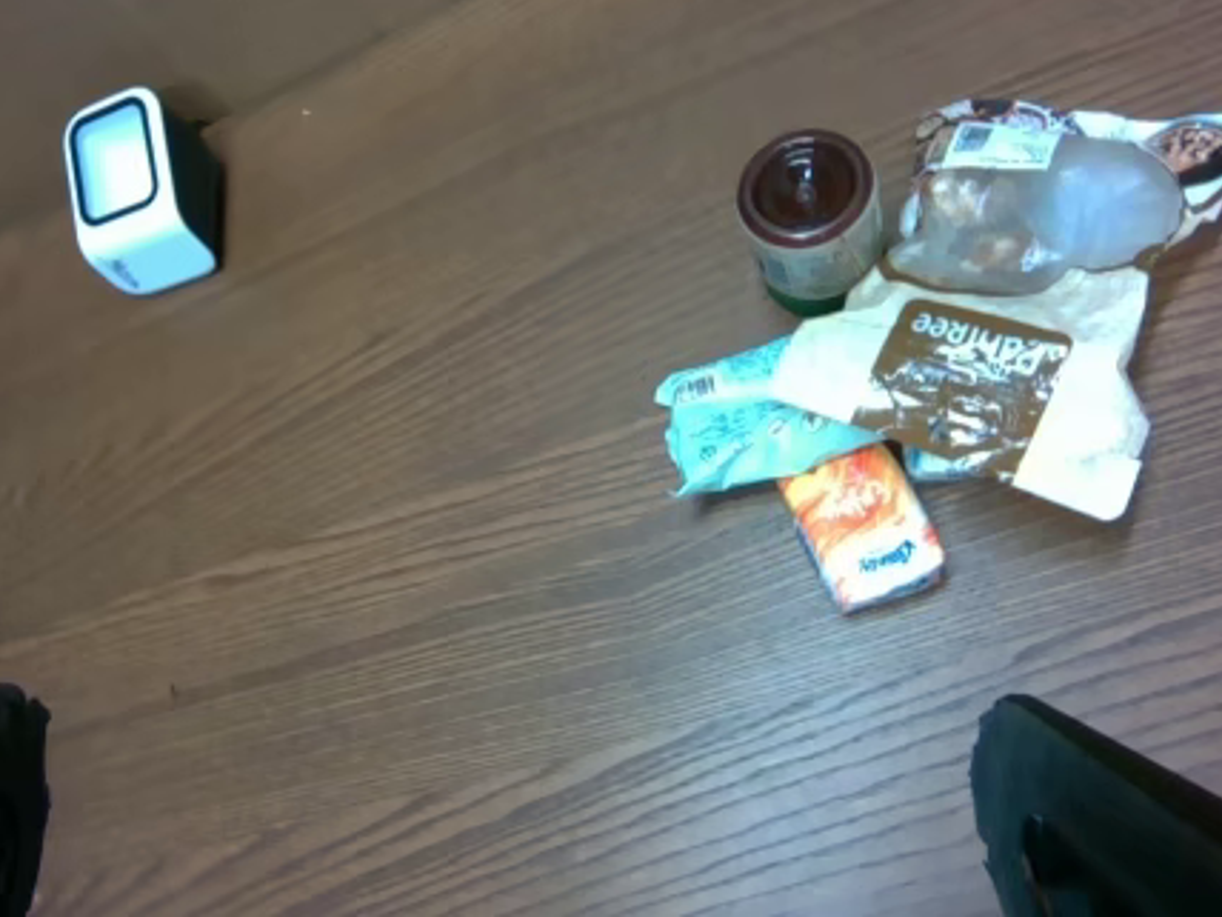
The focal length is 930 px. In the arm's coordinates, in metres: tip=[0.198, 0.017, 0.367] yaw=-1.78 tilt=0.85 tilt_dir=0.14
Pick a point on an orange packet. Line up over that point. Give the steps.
Orange packet: pixel (866, 529)
Going straight down, the gripper lands at: (831, 747)
Offset right in the picture ≈ 0.026 m
Offset up in the picture ≈ 0.095 m
Picture right, in the arm's axes = (cos(yaw), sin(yaw)) = (cos(-1.78), sin(-1.78)) = (-0.208, -0.978)
Picture up, in the arm's axes = (-sin(yaw), cos(yaw)) = (0.978, -0.208)
Move = offset right · picture right + offset up · picture up = 0.026 · (-0.208, -0.978) + 0.095 · (0.978, -0.208) = (0.088, -0.045) m
Goal = tip + move = (0.198, 0.017) + (0.088, -0.045) = (0.286, -0.028) m
Distance to move = √(0.088² + (-0.045)²) = 0.099 m
Lined up to begin with (within 0.02 m)? 0.099 ≥ 0.02, so no
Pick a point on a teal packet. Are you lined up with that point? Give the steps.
Teal packet: pixel (746, 441)
Going straight down, the gripper lands at: (831, 747)
Offset right in the picture ≈ -0.025 m
Offset up in the picture ≈ 0.141 m
Picture right, in the arm's axes = (cos(yaw), sin(yaw)) = (cos(-1.78), sin(-1.78)) = (-0.208, -0.978)
Picture up, in the arm's axes = (-sin(yaw), cos(yaw)) = (0.978, -0.208)
Move = offset right · picture right + offset up · picture up = -0.025 · (-0.208, -0.978) + 0.141 · (0.978, -0.208) = (0.143, -0.005) m
Goal = tip + move = (0.198, 0.017) + (0.143, -0.005) = (0.341, 0.012) m
Distance to move = √(0.143² + (-0.005)²) = 0.143 m
Lined up (within 0.02 m)? 0.143 ≥ 0.02, so no
